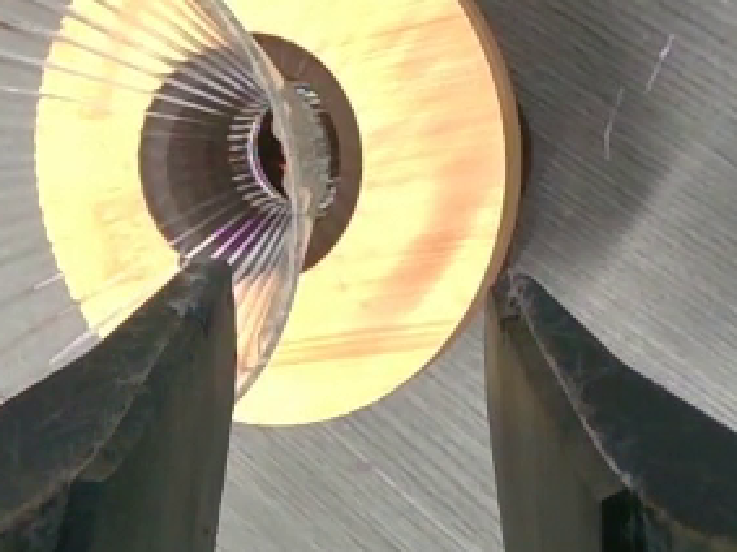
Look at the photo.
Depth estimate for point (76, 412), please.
96 mm

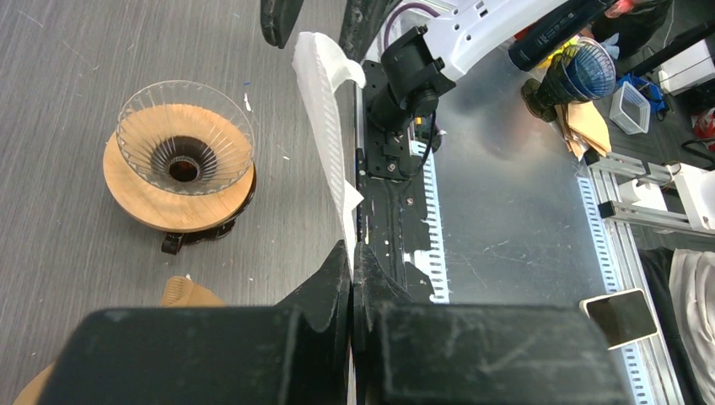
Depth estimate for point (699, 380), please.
750 mm

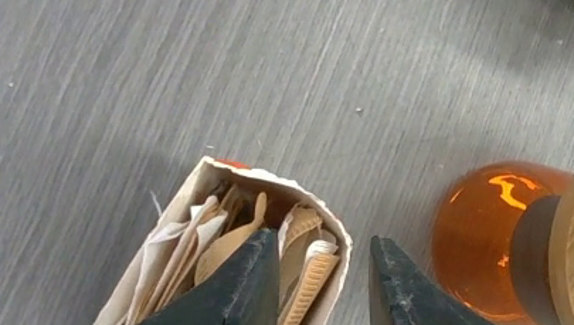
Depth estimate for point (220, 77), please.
315 mm

